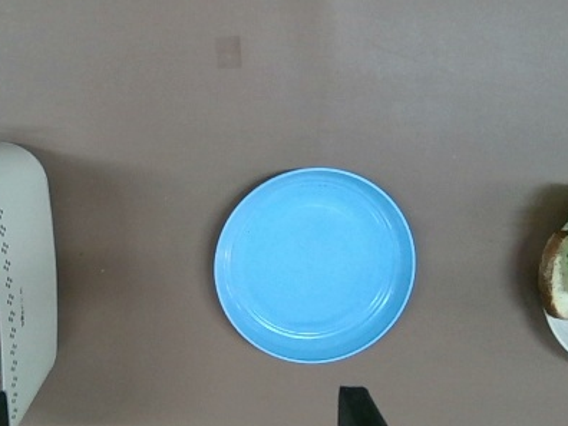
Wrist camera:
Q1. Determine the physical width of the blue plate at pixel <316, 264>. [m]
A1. 0.200 meters wide.

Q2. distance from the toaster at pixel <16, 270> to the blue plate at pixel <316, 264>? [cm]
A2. roughly 28.8 centimeters

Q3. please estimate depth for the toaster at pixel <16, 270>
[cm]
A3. 42.7 centimeters from the camera.

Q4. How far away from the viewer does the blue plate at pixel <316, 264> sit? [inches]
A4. Roughly 22.1 inches from the viewpoint.

